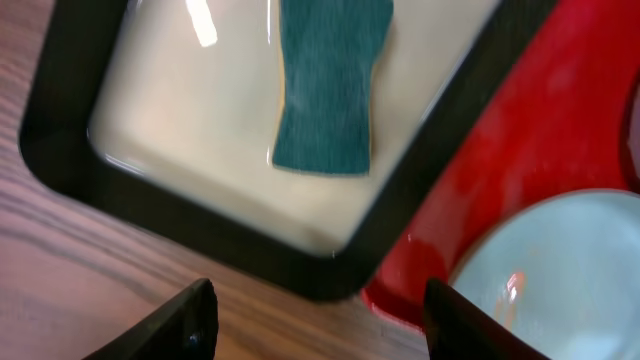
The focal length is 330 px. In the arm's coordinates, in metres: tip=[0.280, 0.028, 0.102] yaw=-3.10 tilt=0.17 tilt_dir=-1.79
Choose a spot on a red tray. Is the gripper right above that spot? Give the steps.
Red tray: at (543, 149)
Going straight down, the gripper lands at: (311, 183)
Error right in the picture ≈ 0.146 m
Error up in the picture ≈ 0.021 m
Picture right, in the arm's axes = (cos(yaw), sin(yaw)) = (cos(-3.10), sin(-3.10)) = (-0.999, -0.042)
Picture up, in the arm's axes = (-sin(yaw), cos(yaw)) = (0.042, -0.999)
Move = error right · picture right + error up · picture up = 0.146 · (-0.999, -0.042) + 0.021 · (0.042, -0.999) = (-0.145, -0.027) m
Goal = tip + move = (0.280, 0.028) + (-0.145, -0.027) = (0.135, 0.001) m
Distance to move = √((-0.145)² + (-0.027)²) = 0.147 m
Lined up (within 0.02 m)? 0.147 ≥ 0.02, so no
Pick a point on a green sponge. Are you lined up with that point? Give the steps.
Green sponge: at (332, 29)
Going straight down, the gripper lands at: (311, 183)
Error right in the picture ≈ 0.009 m
Error up in the picture ≈ 0.084 m
Picture right, in the arm's axes = (cos(yaw), sin(yaw)) = (cos(-3.10), sin(-3.10)) = (-0.999, -0.042)
Picture up, in the arm's axes = (-sin(yaw), cos(yaw)) = (0.042, -0.999)
Move = error right · picture right + error up · picture up = 0.009 · (-0.999, -0.042) + 0.084 · (0.042, -0.999) = (-0.005, -0.084) m
Goal = tip + move = (0.280, 0.028) + (-0.005, -0.084) = (0.275, -0.056) m
Distance to move = √((-0.005)² + (-0.084)²) = 0.084 m
Lined up (within 0.02 m)? 0.084 ≥ 0.02, so no
